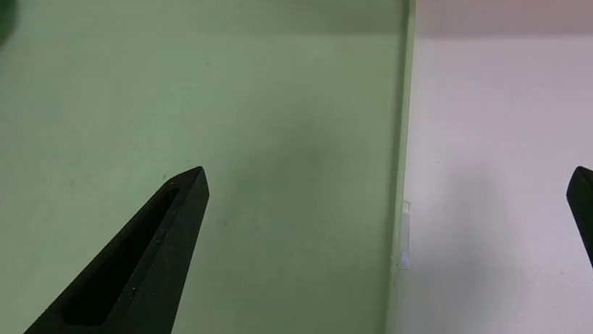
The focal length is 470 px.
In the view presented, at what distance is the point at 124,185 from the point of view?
0.24 metres

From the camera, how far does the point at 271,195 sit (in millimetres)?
221

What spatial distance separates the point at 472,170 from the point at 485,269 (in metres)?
0.04

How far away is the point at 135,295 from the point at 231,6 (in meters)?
0.21

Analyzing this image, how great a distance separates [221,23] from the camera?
10.30 inches

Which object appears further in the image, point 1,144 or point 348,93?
point 1,144

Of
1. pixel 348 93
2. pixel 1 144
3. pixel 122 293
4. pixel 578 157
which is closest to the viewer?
pixel 122 293

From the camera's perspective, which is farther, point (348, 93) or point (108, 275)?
point (348, 93)

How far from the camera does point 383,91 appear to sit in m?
0.23

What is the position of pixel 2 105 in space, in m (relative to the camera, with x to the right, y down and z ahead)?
(-0.160, -0.033, 0.278)

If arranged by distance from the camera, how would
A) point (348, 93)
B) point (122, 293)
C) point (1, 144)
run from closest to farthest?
point (122, 293), point (348, 93), point (1, 144)

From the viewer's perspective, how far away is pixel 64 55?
28.0 centimetres

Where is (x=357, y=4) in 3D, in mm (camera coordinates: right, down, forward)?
(32, -83, 245)

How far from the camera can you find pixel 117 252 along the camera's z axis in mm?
90

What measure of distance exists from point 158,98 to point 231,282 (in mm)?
106

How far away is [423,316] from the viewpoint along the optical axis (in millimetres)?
187

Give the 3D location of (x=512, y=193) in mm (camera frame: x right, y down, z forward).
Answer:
(94, 11, 196)

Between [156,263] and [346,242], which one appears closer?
[156,263]

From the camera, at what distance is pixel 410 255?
0.20 m

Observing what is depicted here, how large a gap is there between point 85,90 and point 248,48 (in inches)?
3.63

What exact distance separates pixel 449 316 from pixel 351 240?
5.2 centimetres

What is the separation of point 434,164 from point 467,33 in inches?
2.78

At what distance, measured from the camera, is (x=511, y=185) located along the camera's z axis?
19.7 cm
